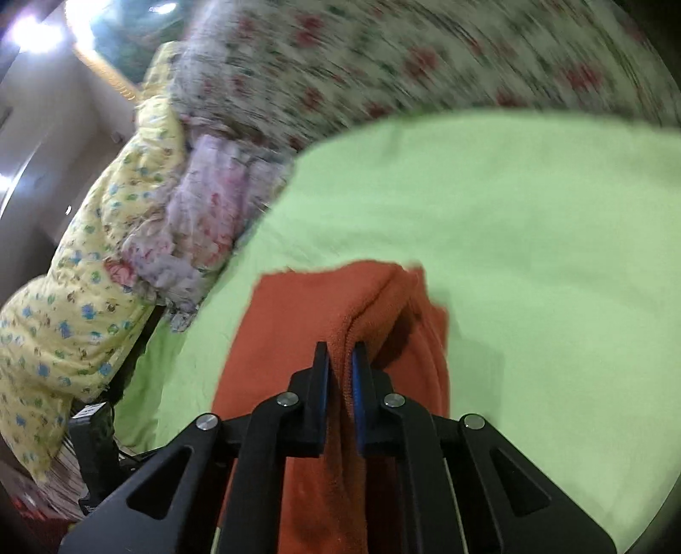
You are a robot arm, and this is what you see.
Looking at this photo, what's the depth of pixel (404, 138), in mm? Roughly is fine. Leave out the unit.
261
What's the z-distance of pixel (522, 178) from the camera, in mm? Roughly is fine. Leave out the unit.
166
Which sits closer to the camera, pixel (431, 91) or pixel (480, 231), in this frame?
pixel (480, 231)
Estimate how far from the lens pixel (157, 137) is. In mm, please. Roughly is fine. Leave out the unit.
411
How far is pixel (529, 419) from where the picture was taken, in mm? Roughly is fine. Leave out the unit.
116
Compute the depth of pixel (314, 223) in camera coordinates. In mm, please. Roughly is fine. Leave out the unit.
326
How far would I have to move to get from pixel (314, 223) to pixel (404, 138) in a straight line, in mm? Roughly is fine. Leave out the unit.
153
